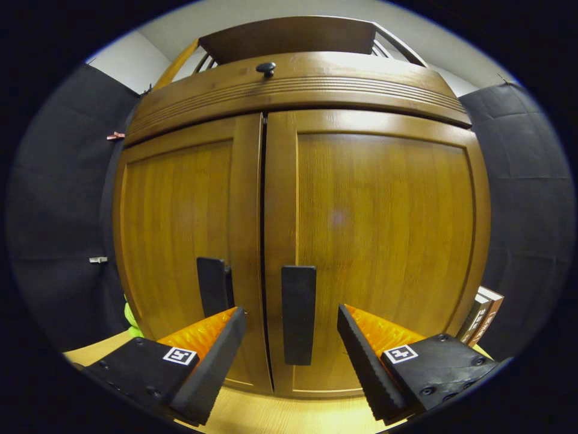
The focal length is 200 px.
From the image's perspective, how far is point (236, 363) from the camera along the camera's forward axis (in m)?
0.20

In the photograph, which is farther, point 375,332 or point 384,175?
point 384,175

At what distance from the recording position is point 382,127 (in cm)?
16.9

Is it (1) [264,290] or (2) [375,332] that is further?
(1) [264,290]

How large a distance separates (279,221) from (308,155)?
0.08 meters

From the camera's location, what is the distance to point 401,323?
0.17 m

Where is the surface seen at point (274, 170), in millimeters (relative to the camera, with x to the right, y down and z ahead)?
(-14, -52, 188)

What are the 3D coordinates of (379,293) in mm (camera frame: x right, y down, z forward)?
(95, 92, 173)

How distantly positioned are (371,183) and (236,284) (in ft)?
0.62

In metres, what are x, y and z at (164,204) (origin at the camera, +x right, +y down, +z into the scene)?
(-0.160, -0.019, 0.210)

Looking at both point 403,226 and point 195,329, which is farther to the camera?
point 403,226

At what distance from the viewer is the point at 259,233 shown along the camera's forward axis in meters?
0.19

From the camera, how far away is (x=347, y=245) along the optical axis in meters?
0.18

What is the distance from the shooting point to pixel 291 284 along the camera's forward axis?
0.534ft

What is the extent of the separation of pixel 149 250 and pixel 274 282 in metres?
0.18

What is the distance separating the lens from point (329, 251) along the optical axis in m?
0.18

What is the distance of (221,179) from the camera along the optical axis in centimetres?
19.9

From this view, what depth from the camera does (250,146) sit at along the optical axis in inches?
7.61

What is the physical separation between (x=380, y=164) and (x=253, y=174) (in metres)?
0.13

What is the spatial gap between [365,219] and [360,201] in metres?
0.02

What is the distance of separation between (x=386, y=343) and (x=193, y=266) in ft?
0.70

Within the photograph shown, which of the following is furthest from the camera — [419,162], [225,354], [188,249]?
[188,249]

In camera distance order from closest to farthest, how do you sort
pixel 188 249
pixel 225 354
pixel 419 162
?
1. pixel 225 354
2. pixel 419 162
3. pixel 188 249
